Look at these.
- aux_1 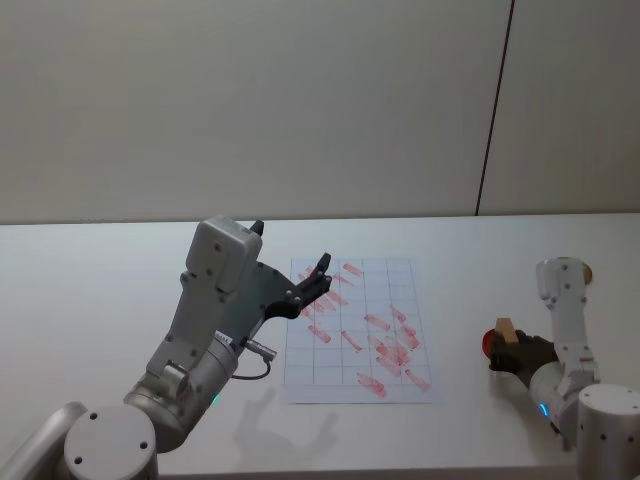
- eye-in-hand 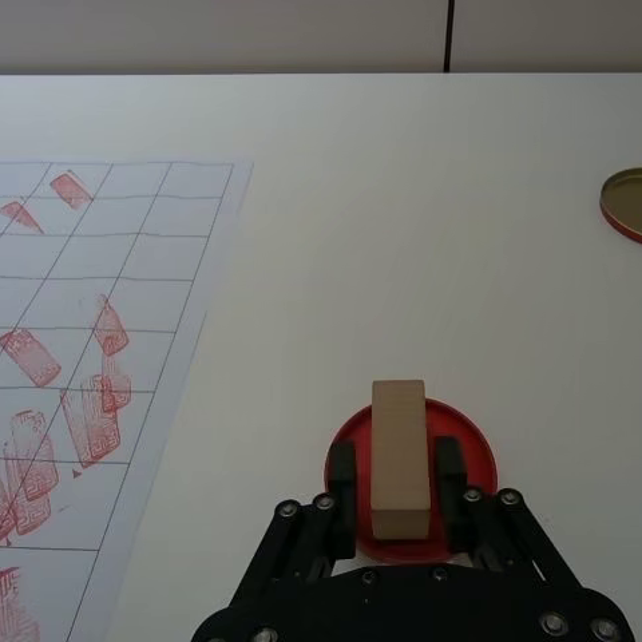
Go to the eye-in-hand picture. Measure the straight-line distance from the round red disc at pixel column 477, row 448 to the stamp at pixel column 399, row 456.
45 millimetres
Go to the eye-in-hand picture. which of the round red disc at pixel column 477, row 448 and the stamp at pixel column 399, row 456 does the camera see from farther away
The round red disc is further away.
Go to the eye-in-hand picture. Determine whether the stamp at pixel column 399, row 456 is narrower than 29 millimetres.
Yes
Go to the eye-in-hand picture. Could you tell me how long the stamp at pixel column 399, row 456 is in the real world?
Around 50 millimetres, longest side.
